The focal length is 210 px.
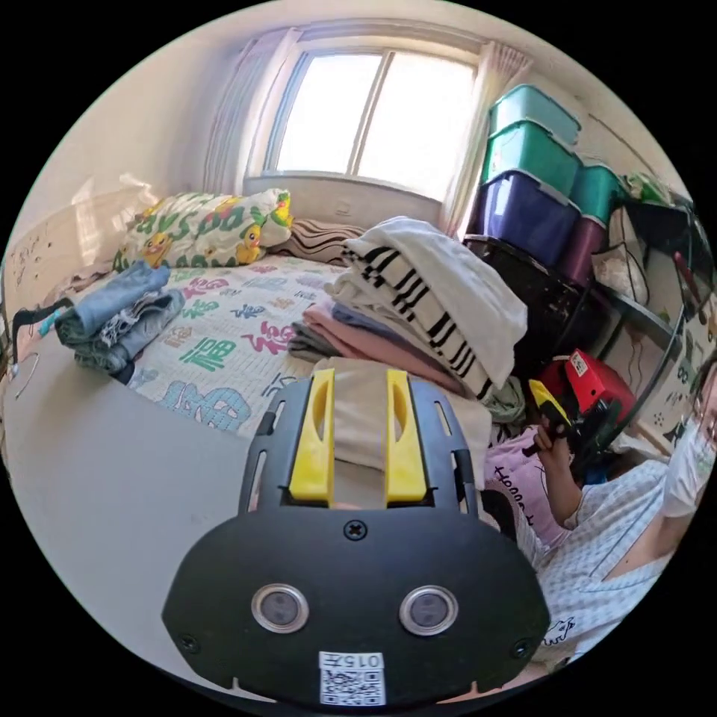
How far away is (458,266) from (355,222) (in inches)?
59.82

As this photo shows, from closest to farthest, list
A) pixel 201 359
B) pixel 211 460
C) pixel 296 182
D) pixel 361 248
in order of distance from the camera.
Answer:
pixel 211 460, pixel 361 248, pixel 201 359, pixel 296 182

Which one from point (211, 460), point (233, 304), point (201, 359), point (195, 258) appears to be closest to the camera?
point (211, 460)

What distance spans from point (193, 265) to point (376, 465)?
4.539 ft

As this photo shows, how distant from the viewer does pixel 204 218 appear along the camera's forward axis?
0.917 metres

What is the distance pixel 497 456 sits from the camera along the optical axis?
2.311 ft

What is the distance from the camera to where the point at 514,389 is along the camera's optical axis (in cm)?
104.5

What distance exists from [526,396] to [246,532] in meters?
1.451

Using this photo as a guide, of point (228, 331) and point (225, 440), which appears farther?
point (228, 331)

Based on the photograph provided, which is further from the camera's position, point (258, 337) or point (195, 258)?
point (195, 258)

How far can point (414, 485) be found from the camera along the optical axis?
0.063m

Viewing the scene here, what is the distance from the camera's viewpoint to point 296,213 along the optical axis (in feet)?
5.036

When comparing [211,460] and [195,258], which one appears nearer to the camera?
[211,460]

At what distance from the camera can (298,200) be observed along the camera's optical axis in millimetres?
1479

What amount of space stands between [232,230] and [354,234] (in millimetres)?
818

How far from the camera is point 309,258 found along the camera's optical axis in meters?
1.355

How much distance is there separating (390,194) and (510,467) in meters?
1.964

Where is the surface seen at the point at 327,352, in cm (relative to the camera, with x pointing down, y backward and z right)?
(-3.0, -50.5, -8.2)

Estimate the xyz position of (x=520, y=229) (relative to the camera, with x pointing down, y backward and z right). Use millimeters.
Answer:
(-722, -778, 851)

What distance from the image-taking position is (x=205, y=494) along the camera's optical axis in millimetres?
210

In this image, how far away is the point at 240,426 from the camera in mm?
322

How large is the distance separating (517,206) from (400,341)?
3.579 ft

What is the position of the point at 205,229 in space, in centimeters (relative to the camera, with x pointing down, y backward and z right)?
(-84.1, -91.5, -97.1)
